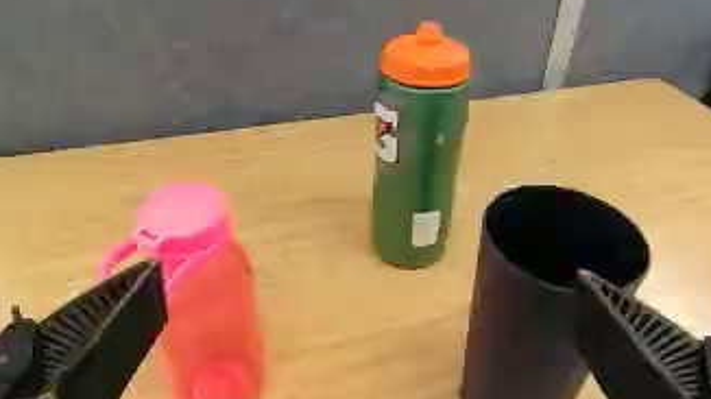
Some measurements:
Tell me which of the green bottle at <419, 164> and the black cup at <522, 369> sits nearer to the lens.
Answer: The black cup, it seems.
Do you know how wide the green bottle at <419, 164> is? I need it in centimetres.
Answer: It measures about 7.1cm.
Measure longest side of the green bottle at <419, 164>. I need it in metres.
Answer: Probably 0.222m.
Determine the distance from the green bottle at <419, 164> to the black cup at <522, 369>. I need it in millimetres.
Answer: Roughly 176mm.
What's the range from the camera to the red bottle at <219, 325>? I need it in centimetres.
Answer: Depth: 31.7cm.
